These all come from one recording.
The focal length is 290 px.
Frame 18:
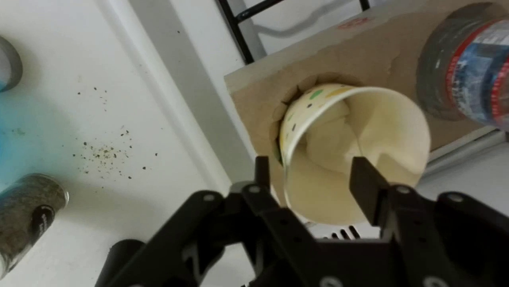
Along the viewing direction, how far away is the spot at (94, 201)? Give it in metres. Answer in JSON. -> {"value_m": 0.266}
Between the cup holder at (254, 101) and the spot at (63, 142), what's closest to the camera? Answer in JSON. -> {"value": "cup holder at (254, 101)"}
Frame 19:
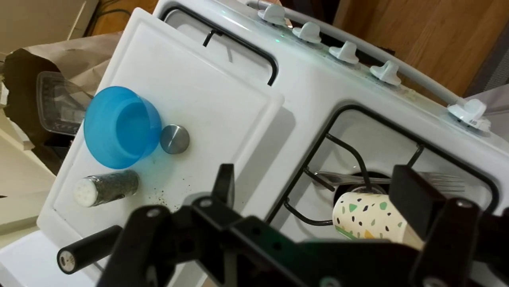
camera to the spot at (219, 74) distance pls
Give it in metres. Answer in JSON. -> {"value_m": 0.428}
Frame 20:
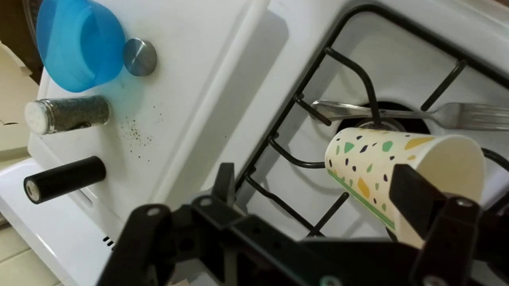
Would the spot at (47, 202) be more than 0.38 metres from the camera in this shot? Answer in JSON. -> {"value": true}
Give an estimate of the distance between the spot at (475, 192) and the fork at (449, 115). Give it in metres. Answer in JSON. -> {"value_m": 0.094}
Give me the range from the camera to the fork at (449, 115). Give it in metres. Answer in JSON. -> {"value_m": 0.296}
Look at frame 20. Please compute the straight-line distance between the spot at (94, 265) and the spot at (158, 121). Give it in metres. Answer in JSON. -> {"value_m": 0.262}
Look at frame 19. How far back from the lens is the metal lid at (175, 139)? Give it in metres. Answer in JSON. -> {"value_m": 0.437}
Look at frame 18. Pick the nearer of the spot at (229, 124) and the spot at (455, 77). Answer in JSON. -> {"value": "spot at (455, 77)"}
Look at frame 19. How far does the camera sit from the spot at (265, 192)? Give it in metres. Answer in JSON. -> {"value_m": 0.455}
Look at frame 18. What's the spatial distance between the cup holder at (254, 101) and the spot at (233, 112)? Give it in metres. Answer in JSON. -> {"value_m": 0.110}
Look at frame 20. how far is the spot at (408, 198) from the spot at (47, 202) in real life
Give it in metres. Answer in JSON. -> {"value_m": 0.563}
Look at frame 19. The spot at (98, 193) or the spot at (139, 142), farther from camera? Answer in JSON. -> {"value": "spot at (139, 142)"}
